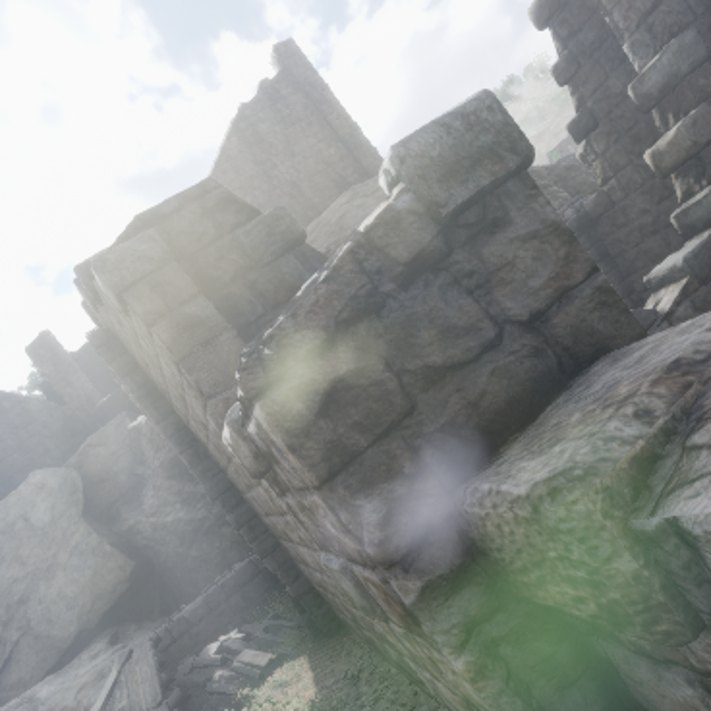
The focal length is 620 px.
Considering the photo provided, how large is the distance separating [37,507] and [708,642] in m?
23.0

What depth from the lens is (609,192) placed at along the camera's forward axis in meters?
13.0

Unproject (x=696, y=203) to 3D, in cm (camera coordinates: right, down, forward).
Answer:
(475, -206, 895)

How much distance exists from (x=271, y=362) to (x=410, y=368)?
444 mm

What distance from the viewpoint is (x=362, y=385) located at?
193cm

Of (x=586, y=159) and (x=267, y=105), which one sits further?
(x=267, y=105)

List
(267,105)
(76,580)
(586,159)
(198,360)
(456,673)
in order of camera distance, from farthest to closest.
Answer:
(267,105) → (76,580) → (586,159) → (198,360) → (456,673)

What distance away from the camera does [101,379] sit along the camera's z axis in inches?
1272

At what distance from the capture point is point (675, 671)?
145 centimetres

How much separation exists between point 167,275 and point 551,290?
16.4ft

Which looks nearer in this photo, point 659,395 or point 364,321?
point 659,395

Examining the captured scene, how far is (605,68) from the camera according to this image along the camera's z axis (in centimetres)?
1164

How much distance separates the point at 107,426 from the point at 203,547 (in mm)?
7119

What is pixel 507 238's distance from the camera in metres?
2.20

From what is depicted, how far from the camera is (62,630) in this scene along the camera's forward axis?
18.2 m

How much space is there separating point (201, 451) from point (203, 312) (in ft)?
16.6

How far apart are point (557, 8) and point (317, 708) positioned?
39.3ft

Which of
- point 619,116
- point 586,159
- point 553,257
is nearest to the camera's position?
point 553,257

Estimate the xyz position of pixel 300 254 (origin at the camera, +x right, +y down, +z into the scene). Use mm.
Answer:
(-614, -1088, 7034)

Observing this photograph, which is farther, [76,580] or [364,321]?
[76,580]

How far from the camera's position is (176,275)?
6.44 metres

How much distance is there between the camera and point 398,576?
1.82 m

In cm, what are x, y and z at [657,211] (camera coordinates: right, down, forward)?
(580, -270, 1232)
